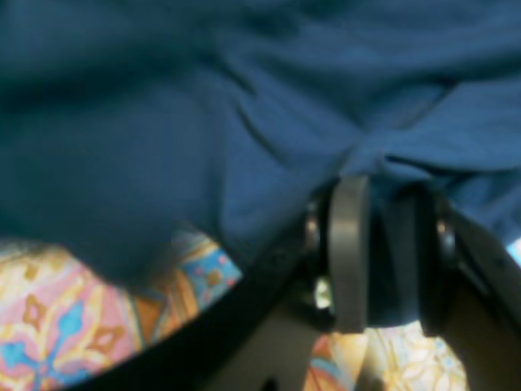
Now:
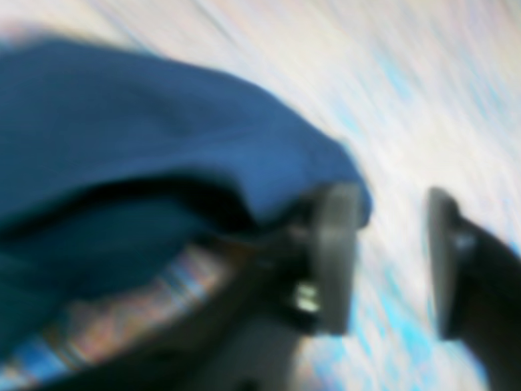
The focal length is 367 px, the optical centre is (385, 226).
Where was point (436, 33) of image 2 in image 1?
out of view
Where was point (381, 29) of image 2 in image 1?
out of view
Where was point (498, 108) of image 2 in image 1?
out of view
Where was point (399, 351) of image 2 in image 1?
out of view
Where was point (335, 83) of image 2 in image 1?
out of view
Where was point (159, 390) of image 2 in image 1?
on the gripper
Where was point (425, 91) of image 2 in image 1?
out of view
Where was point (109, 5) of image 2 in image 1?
out of view
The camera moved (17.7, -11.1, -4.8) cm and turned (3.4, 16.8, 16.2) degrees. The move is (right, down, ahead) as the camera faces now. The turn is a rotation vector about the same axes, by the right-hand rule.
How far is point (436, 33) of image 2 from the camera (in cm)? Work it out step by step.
Same point in image 1: out of view, so can't triangulate
Depth by eye ~ 38.8 cm
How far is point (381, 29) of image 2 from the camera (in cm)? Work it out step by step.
Same point in image 1: out of view, so can't triangulate
Depth by eye ~ 37.9 cm
